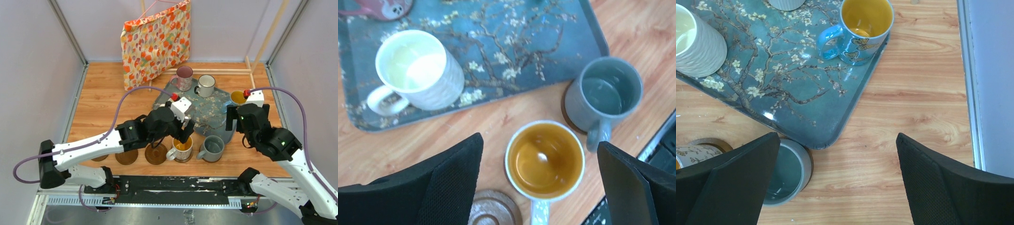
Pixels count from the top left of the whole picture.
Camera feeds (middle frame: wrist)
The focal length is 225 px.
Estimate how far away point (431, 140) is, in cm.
36.2
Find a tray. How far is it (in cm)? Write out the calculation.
Pixel: (535, 46)
Edges: (342, 75), (591, 7)
Size in pixels = sqrt((591 - 342)^2 + (75 - 7)^2) = 258 px
Real size ≈ 44.7 cm
Distance from the camera = focal length * real size / size in pixels = 225 * 44.7 / 258 = 39.0 cm
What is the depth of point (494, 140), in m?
0.37
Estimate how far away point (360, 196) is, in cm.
5.0
